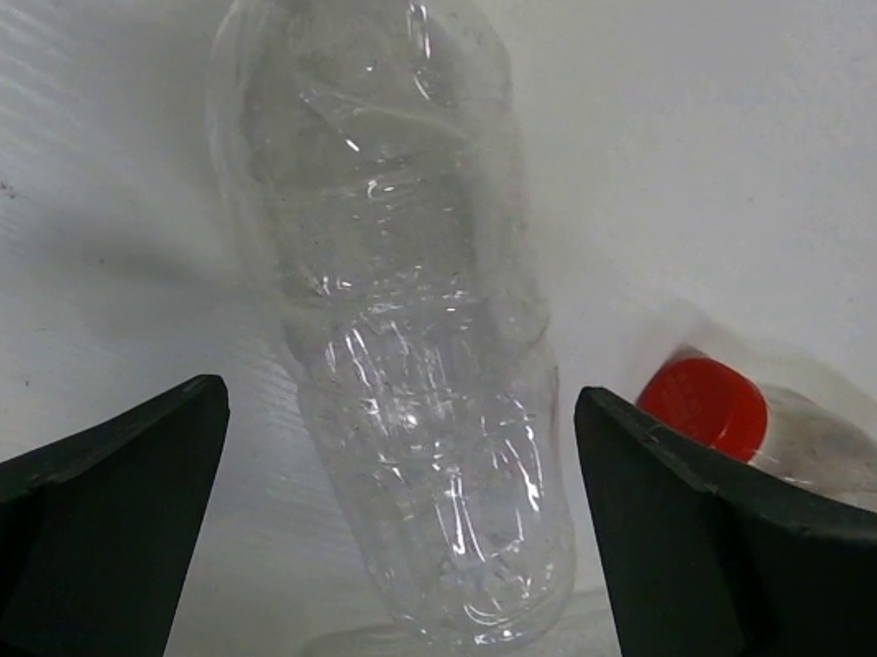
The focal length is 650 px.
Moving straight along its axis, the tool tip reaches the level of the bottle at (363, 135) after 0.061 metres.
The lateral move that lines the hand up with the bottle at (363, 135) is 0.010 metres left.
